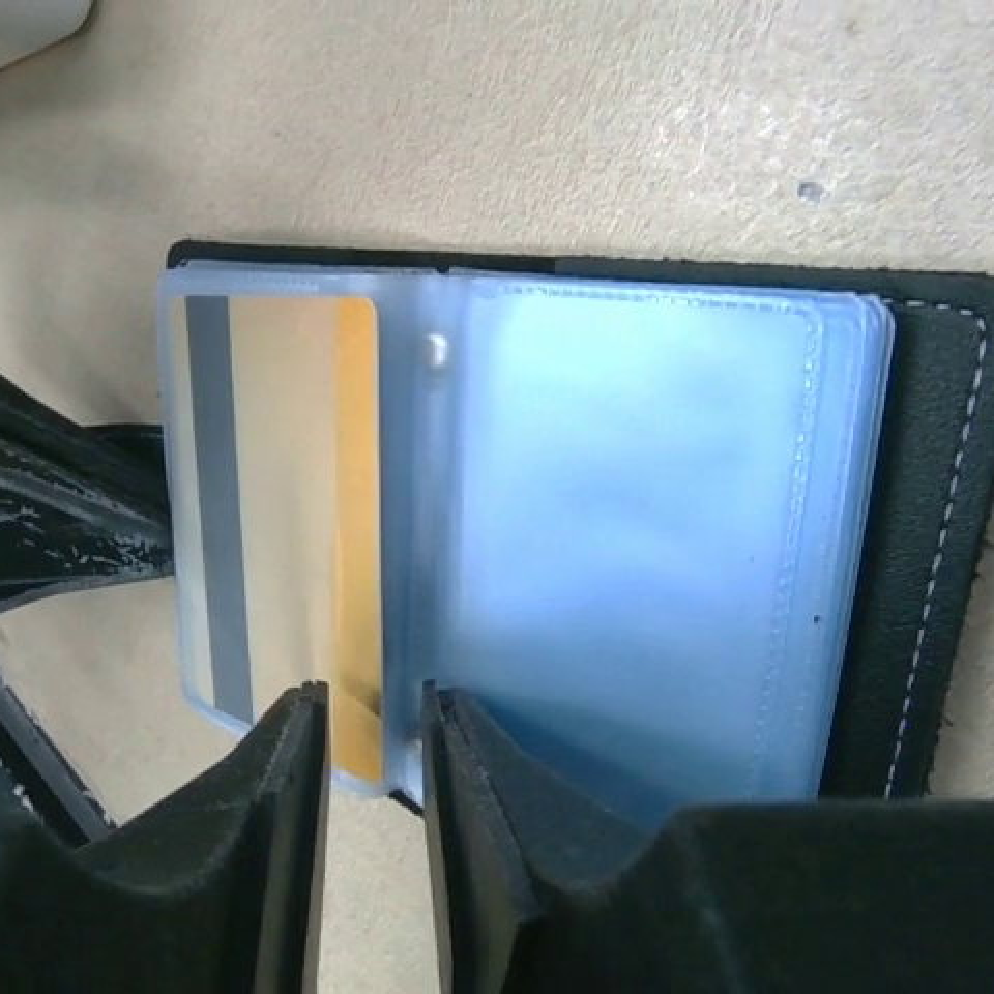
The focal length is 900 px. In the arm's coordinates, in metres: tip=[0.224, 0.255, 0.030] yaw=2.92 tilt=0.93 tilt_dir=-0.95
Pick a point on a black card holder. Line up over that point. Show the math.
Black card holder: pixel (961, 311)
Going straight down, the gripper lands at: (404, 657)
Offset right in the picture ≈ 0.073 m
Offset up in the picture ≈ 0.058 m
Picture right, in the arm's axes = (cos(yaw), sin(yaw)) = (cos(2.92), sin(2.92)) = (-0.976, 0.220)
Picture up, in the arm's axes = (-sin(yaw), cos(yaw)) = (-0.220, -0.976)
Move = offset right × picture right + offset up × picture up = 0.073 × (-0.976, 0.220) + 0.058 × (-0.220, -0.976) = (-0.084, -0.041) m
Goal = tip + move = (0.224, 0.255) + (-0.084, -0.041) = (0.140, 0.214) m
Length of the move = √((-0.084)² + (-0.041)²) = 0.093 m
Lined up before moving (within 0.02 m)? 0.093 ≥ 0.02, so no
